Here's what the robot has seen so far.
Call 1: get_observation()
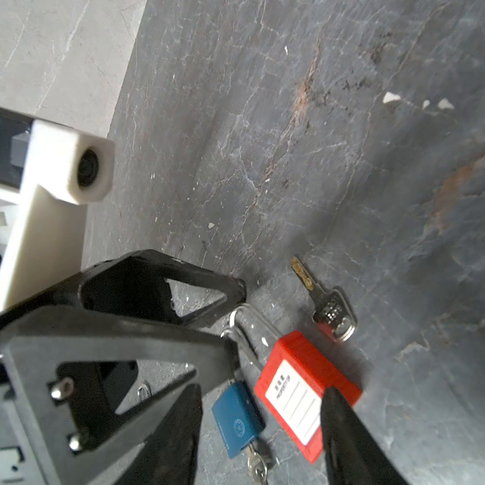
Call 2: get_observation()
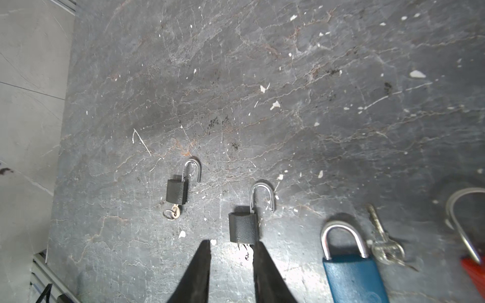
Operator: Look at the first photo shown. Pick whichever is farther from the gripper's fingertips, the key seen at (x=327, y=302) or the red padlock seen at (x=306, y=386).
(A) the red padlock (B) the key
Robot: B
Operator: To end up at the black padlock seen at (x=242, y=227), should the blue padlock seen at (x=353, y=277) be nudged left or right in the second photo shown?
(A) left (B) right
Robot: A
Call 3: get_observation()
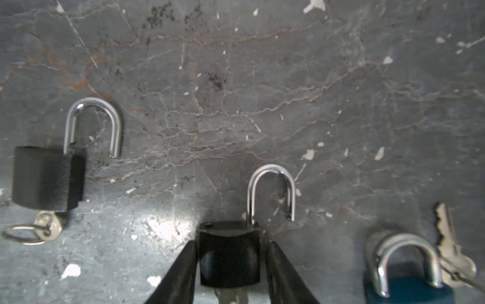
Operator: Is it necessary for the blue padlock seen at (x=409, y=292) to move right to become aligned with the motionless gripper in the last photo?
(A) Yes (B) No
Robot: B
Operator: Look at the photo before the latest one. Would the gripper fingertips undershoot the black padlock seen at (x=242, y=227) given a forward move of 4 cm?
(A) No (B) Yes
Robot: B
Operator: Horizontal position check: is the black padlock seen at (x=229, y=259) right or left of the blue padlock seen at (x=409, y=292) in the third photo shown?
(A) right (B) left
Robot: B
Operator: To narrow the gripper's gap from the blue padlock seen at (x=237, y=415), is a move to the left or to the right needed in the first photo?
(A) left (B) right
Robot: A
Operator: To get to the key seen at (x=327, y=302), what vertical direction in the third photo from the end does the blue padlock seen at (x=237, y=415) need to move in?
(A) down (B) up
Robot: B
